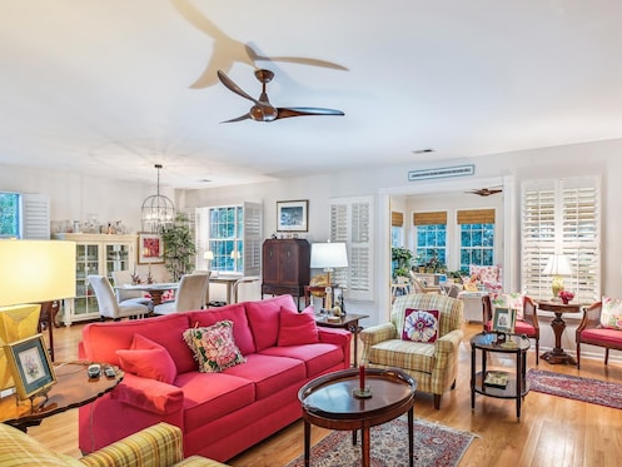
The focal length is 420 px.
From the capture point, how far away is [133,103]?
353 centimetres

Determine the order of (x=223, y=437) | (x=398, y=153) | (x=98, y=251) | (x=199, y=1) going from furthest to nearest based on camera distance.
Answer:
(x=98, y=251) > (x=398, y=153) > (x=223, y=437) > (x=199, y=1)

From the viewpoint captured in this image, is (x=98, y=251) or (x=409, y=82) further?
(x=98, y=251)

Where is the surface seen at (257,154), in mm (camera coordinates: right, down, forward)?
(-693, -1027, 5463)

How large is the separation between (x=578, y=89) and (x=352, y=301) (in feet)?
14.2

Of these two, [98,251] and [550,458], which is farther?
[98,251]

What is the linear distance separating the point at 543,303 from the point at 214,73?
4.09 meters

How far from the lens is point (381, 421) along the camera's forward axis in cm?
221

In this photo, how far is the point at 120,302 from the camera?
6.39 m

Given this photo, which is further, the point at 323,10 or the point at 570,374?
the point at 570,374

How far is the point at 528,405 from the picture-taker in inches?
134

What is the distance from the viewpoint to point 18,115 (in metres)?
3.92

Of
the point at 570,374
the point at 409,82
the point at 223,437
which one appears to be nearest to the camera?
the point at 223,437

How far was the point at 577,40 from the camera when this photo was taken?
2.40m

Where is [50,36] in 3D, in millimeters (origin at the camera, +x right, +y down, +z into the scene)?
(-1487, -1126, 2456)

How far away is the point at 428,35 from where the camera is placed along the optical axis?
7.73 feet

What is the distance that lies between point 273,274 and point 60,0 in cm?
523

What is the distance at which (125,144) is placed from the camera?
16.3 ft

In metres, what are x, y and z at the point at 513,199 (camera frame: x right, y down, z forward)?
(2.54, -0.42, 5.11)

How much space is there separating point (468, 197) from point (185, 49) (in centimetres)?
749

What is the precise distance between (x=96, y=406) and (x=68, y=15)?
2.17 meters

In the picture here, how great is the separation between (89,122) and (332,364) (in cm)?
321

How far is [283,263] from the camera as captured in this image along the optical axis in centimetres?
684
